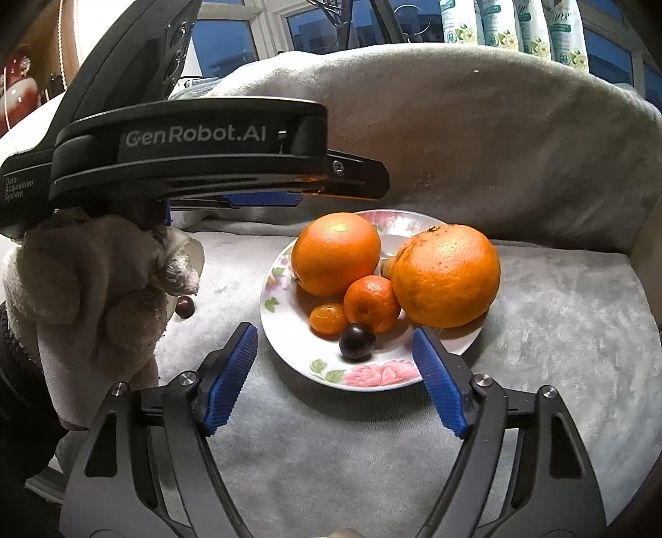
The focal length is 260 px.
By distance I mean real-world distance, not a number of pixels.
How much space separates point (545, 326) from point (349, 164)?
0.192 m

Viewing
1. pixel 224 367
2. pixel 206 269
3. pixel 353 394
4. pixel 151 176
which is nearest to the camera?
pixel 151 176

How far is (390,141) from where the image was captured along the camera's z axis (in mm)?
205

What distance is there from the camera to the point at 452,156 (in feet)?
0.647

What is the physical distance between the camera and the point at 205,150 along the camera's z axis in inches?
1.97

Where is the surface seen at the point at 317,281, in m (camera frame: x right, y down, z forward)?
(-0.011, 0.015, 0.185)

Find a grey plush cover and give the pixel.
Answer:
(558, 331)

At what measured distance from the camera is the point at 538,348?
0.135 metres

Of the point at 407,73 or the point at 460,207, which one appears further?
the point at 460,207

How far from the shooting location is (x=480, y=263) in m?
0.120

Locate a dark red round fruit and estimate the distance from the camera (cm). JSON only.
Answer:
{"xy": [185, 307], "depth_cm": 23.3}

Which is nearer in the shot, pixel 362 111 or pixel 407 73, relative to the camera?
pixel 407 73

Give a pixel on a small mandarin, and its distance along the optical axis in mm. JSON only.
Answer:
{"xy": [371, 304], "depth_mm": 163}

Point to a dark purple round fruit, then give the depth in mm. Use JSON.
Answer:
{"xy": [356, 341], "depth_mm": 152}

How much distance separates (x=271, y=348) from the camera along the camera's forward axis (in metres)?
0.192

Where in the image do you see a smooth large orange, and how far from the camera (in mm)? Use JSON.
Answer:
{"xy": [336, 252], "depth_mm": 179}

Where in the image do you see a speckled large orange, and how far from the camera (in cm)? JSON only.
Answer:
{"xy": [446, 275], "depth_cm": 12.4}

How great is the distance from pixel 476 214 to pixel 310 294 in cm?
18.0

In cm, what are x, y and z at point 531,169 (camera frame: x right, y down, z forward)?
(18.1, -8.4, 16.9)

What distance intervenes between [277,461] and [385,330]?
0.380 feet

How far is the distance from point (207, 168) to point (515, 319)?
0.214 m

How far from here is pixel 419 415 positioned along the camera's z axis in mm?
130

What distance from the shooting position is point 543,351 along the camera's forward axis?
5.19 inches
